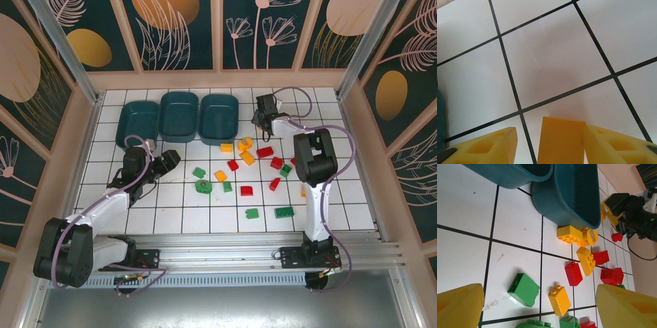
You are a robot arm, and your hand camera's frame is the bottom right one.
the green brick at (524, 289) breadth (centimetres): 4.2
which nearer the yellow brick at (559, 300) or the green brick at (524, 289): green brick
